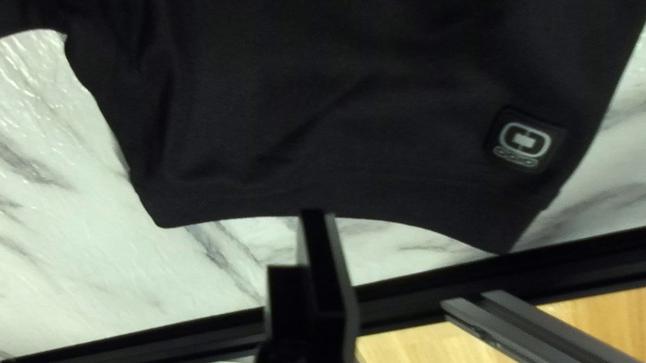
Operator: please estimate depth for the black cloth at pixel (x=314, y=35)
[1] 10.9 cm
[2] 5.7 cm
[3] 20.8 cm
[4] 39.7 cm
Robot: 3
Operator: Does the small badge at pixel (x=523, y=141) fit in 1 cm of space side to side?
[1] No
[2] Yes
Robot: 1
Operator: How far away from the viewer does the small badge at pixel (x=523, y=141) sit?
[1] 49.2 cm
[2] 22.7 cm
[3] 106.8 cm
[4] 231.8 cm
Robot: 2
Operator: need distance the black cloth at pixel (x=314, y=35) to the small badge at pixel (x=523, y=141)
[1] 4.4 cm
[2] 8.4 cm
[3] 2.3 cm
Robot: 2
